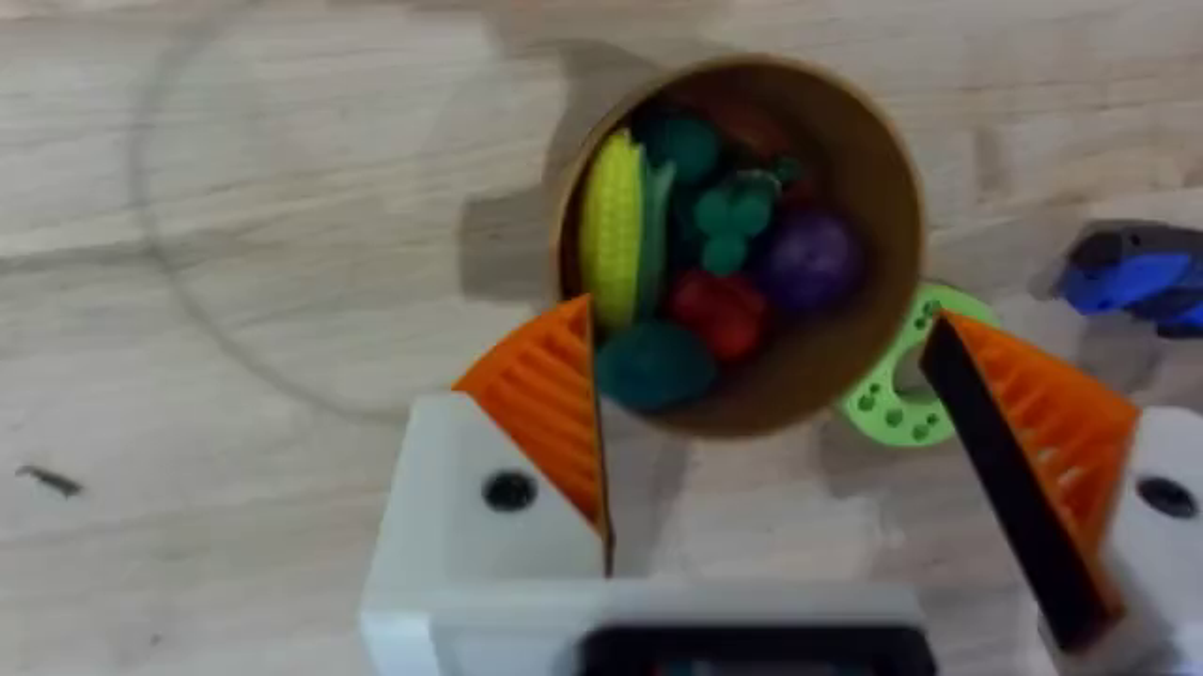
Along the viewing direction, how far away is the purple toy seen at (811,254)? Report lengths in centimeters. A rough figure will do.

Looking through the camera, the purple toy seen at (811,254) is about 26 cm away.

Along the viewing direction, how far away is the dark green vegetable? Report lengths in centimeters. A rough figure will do.

Looking through the camera, the dark green vegetable is about 27 cm away.

Along the viewing direction, how far away is the red toy seen at (717,307)? Report lengths in centimeters. A rough figure will do.

Looking through the camera, the red toy seen at (717,307) is about 29 cm away.

Along the viewing direction, how far away is the yellow corn toy seen at (615,207)? Report lengths in centimeters. A rough figure will do.

Looking through the camera, the yellow corn toy seen at (615,207) is about 24 cm away.

Along the viewing direction, how far away is the bucket? Report lengths in centimeters. A rough figure will do.

Looking through the camera, the bucket is about 27 cm away.

